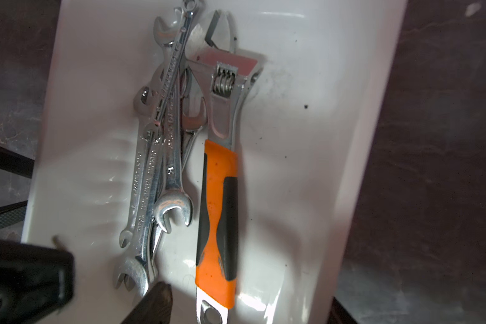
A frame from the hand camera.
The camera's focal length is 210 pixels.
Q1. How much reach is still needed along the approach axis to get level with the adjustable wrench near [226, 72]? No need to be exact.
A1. About 0.09 metres.

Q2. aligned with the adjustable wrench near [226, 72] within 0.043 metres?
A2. no

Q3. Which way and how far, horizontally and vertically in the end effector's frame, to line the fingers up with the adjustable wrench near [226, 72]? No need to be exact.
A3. 0.01 metres left, 0.08 metres up.

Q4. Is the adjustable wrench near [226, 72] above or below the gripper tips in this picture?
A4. Above.

